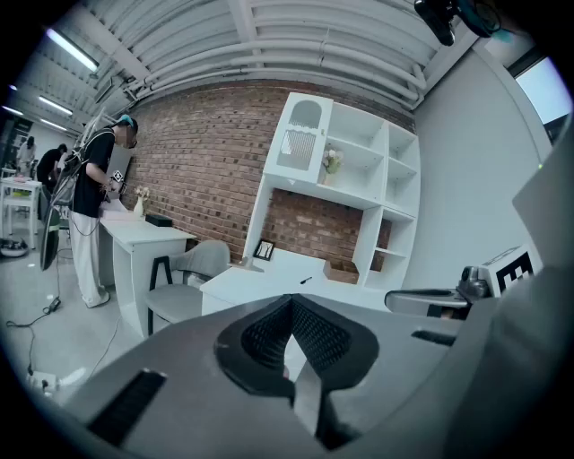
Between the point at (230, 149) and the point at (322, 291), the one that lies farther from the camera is the point at (230, 149).
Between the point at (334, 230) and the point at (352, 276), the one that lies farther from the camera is the point at (334, 230).
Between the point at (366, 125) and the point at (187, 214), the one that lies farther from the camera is the point at (187, 214).
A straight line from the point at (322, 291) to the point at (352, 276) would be 29.7 cm long.
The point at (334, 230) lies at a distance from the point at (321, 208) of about 20.3 cm.
